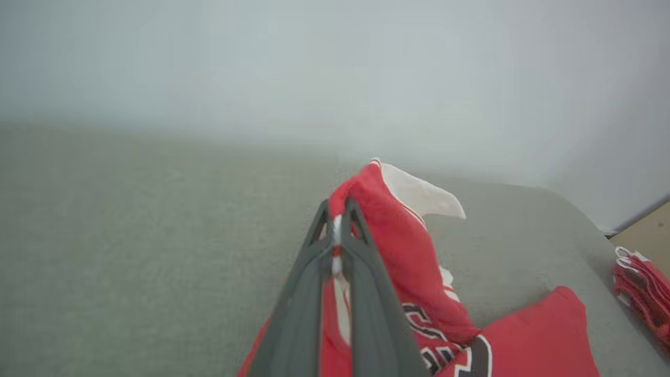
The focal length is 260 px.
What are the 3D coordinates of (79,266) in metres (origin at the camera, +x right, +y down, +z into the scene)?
(-0.177, 0.046, 0.167)

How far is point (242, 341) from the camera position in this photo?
16.8cm

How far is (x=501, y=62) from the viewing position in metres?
0.41

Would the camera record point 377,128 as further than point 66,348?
Yes

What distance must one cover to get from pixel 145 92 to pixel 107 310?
0.35 m

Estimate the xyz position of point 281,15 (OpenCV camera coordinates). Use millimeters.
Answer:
(-72, -244, 329)

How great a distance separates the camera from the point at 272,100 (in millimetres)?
412

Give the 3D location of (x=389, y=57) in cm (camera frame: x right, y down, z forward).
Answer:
(8.2, -21.9, 38.7)

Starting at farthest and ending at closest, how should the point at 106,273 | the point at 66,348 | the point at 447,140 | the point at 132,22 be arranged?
the point at 447,140 > the point at 132,22 > the point at 106,273 > the point at 66,348

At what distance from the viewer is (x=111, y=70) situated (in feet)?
1.12

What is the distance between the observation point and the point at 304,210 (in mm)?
263

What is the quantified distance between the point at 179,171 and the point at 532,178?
780 millimetres

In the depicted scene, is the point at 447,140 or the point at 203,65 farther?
the point at 447,140

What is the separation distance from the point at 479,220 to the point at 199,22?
0.46 meters

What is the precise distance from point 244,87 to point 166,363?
1.205ft

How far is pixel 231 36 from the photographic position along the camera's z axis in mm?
338

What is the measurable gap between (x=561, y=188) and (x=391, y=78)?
0.64 metres

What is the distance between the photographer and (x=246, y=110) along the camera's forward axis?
0.42m

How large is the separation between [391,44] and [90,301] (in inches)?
17.36

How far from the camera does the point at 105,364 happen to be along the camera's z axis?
13.9cm

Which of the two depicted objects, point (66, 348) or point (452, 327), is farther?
point (452, 327)

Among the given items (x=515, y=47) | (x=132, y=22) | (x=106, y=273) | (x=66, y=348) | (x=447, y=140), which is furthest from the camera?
(x=447, y=140)

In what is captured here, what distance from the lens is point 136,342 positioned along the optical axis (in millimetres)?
150
